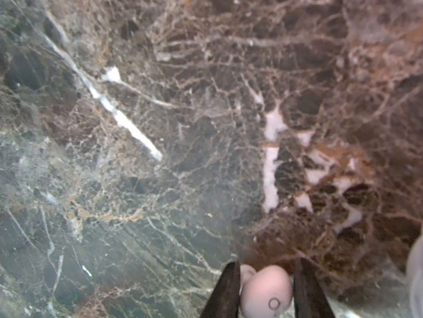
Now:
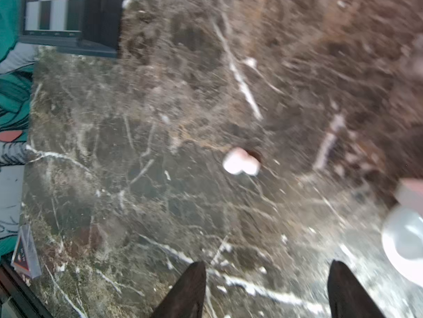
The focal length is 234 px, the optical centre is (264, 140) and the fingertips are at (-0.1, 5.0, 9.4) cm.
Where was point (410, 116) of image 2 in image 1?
[393, 70]
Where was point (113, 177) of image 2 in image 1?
[33, 289]
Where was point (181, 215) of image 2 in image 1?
[125, 316]
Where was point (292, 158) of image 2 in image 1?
[229, 203]
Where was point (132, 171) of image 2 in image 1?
[48, 276]
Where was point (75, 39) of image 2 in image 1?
out of view
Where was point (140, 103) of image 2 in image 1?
[15, 186]
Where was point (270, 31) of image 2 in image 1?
[120, 11]
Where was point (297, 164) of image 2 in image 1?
[239, 211]
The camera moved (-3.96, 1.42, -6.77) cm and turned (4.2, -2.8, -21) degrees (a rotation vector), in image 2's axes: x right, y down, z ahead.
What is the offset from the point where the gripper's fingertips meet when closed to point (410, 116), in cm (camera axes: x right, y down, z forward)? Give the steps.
In image 1: (393, 70)
Lens distortion: small
Corrected for the turn = (393, 70) rotated by (-4.2, 2.8, 21) degrees = (420, 140)
Shift in y = 140 − 116 = 24 px
Pixels from centre = 140 − 140 = 0 px
Depth = (focal length × move down − pixels from centre × move ahead) / shift = (234 × 1.42 − 0 × (-6.77)) / 24 = (332.28 − 0) / 24 = 332.28 / 24 = 13.8 cm
Right of the camera = (x − centre x) × depth / focal length = (410 − 264) × 13.8 / 234 = 8.6 cm
Down from the camera = (y − centre y) × depth / focal length = (116 − 140) × 13.8 / 234 = -1.4 cm
From the fingertips = (right, down, depth) − fingertips = (8.6, -1.4, 13.8) − (-0.1, 5.0, 9.4) = (8.7, -6.4, 4.4) cm
Between the fingers? no
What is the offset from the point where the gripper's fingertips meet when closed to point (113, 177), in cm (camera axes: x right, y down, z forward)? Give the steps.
In image 1: (33, 289)
Lens distortion: small
Corrected for the turn = (33, 289) rotated by (-4.2, 2.8, 21) degrees = (7, 214)
Shift in x = 7 − 113 = -106 px
Pixels from centre = 7 − 264 = -257 px
Depth = (focal length × move right − pixels from centre × move ahead) / shift = (234 × (-3.96) − (-257) × (-6.77)) / (-106) = (-926.64 − 1739.89) / (-106) = -2666.53 / (-106) = 25.2 cm
Right of the camera ≈ -16.3 cm
Down from the camera ≈ 3.8 cm
From the fingertips = (right, down, depth) − fingertips = (-16.3, 3.8, 25.2) − (-0.1, 5.0, 9.4) = (-16.2, -1.2, 15.8) cm
Between the fingers? no
